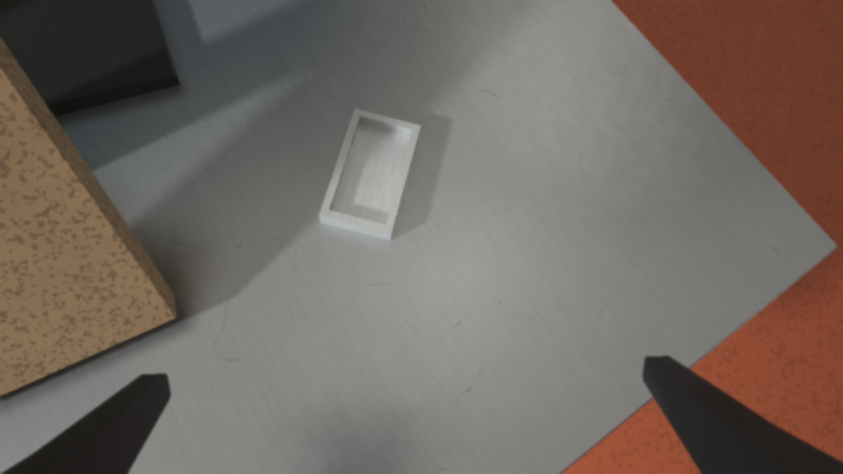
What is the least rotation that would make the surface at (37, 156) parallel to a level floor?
55°.
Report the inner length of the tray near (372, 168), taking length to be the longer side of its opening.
7.5 centimetres.
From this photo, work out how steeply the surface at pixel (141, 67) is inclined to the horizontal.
0°.
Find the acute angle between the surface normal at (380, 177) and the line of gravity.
0°.
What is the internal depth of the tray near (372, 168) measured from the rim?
0.8 centimetres.
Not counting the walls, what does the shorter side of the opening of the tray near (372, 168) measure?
3.8 centimetres.
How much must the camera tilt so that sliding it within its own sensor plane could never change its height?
22°.
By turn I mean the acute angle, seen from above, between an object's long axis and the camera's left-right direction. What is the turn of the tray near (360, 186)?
77°.
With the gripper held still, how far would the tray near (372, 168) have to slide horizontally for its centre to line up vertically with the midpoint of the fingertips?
15.3 centimetres.
